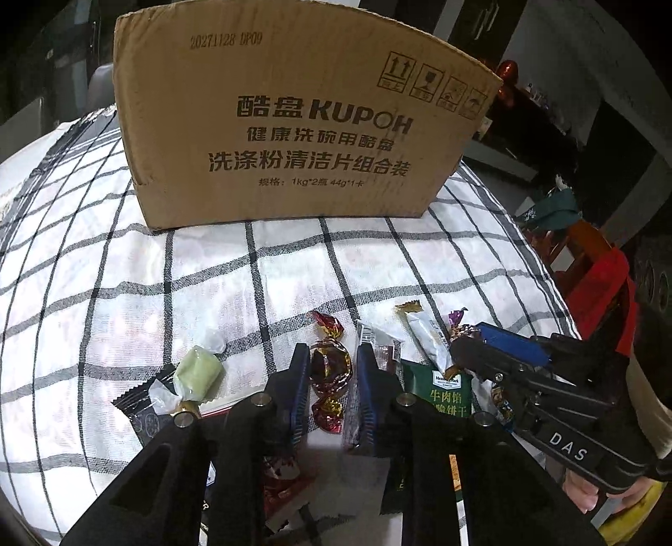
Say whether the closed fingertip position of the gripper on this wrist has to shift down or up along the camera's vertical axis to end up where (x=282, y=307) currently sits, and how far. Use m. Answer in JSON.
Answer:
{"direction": "up", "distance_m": 0.022}

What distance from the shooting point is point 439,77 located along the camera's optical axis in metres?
0.103

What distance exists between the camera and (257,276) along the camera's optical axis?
15.4cm

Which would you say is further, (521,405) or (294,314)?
(294,314)

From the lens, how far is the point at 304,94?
10.4 centimetres

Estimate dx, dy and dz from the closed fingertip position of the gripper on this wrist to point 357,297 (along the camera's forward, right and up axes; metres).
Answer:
(0.032, 0.016, 0.027)

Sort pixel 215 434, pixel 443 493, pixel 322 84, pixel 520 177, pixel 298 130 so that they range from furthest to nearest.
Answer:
pixel 520 177 → pixel 298 130 → pixel 322 84 → pixel 215 434 → pixel 443 493

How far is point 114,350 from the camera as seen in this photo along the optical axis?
103mm

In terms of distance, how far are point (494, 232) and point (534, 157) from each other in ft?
11.386

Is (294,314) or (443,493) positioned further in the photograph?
(294,314)

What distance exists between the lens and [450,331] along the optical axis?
0.165 m

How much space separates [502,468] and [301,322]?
0.121m

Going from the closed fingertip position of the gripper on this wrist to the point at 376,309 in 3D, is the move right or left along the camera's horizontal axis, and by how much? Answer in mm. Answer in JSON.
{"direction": "right", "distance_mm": 28}

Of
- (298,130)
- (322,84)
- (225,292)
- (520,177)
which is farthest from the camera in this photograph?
(520,177)

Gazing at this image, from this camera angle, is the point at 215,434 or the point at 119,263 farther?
the point at 119,263

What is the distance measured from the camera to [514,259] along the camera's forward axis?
9.43 inches

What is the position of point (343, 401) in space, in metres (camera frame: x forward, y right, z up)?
(0.116, 0.005, -0.056)

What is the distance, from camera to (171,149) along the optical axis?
0.105m

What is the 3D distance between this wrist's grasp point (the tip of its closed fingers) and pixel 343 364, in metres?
0.013

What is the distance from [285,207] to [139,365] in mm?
138

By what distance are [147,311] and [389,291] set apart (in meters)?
0.155

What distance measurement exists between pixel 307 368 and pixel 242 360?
4.4 centimetres

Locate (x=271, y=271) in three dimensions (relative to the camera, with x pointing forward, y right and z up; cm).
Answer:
(15.8, -3.8, 0.9)

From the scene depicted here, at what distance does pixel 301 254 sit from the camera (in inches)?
6.74

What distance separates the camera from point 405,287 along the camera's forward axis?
0.177m

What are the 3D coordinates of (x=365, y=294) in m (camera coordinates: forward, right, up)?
(0.166, 0.021, -0.006)

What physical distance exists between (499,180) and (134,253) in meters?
3.295
